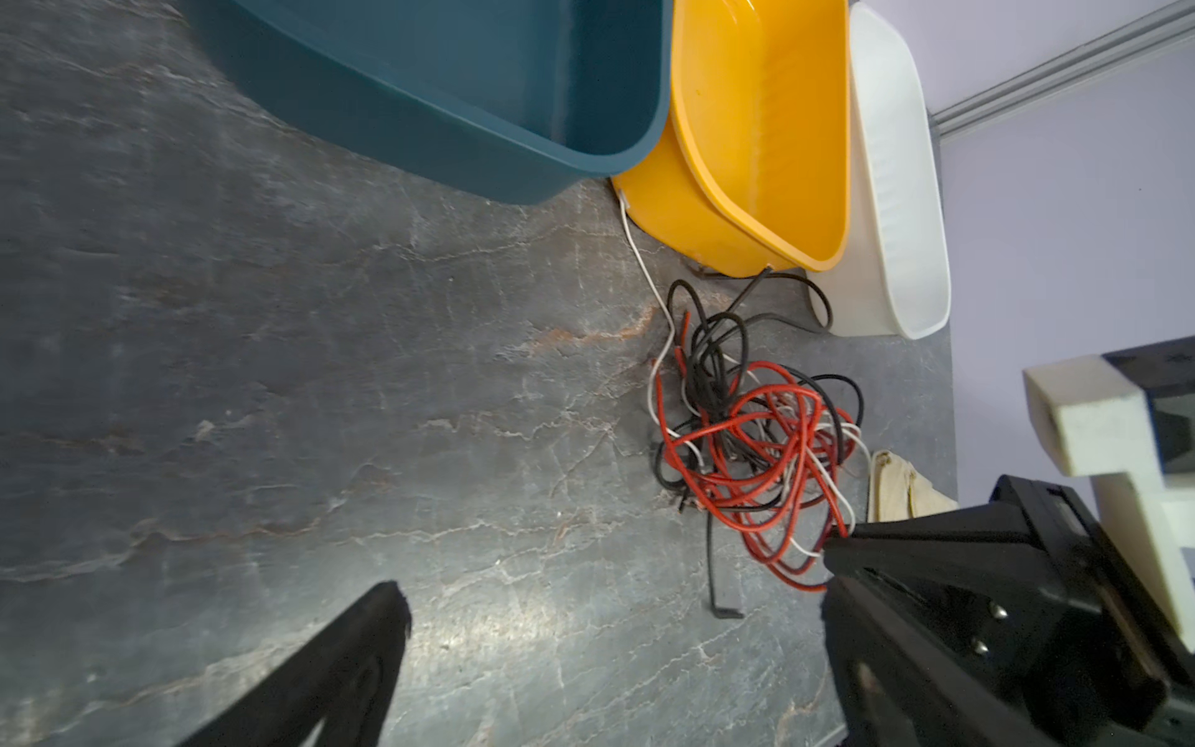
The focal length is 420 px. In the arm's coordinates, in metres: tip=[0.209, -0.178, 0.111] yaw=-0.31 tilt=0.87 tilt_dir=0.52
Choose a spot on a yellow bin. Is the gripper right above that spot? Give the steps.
Yellow bin: at (753, 188)
Spot straight below the gripper: (447, 528)
Offset right in the image ≈ 0.210 m
Offset up in the image ≈ 0.203 m
Image right, in the arm's axes = (cos(yaw), sin(yaw)) = (cos(-0.31), sin(-0.31)) = (0.952, -0.305)
Image up, in the arm's axes = (-sin(yaw), cos(yaw)) = (0.305, 0.952)
Move = offset right · image right + offset up · image up = 0.210 · (0.952, -0.305) + 0.203 · (0.305, 0.952) = (0.262, 0.129) m
Target = tip + move = (0.209, -0.178) + (0.262, 0.129) = (0.471, -0.049) m
Length of the move = √(0.262² + 0.129²) = 0.292 m
Lined up (within 0.02 m)? 0.292 ≥ 0.02, so no
